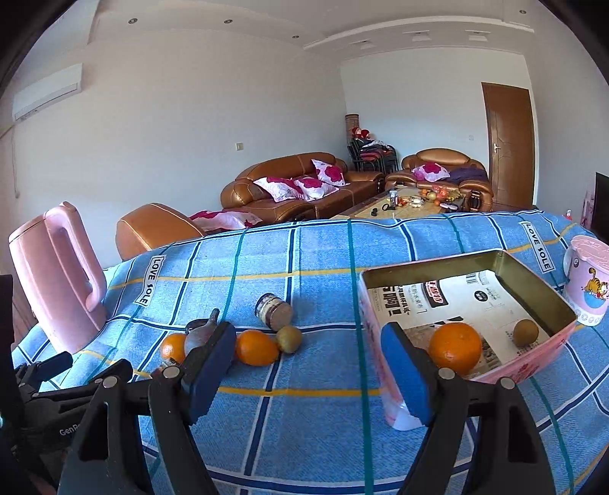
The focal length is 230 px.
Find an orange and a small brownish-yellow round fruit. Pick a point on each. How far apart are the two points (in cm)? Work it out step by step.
Orange: pixel (455, 346), depth ≈ 14.1 cm
Small brownish-yellow round fruit: pixel (288, 337), depth ≈ 20.3 cm
Difference across the image ≈ 12.7 cm
Depth difference = 20.3 - 14.1 = 6.2 cm
Distance = sqrt(difference across the image^2 + depth difference^2) = sqrt(12.7^2 + 6.2^2) = 14.1 cm
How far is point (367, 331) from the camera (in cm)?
20.6
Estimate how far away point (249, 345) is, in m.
0.190
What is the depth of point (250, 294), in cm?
28.6
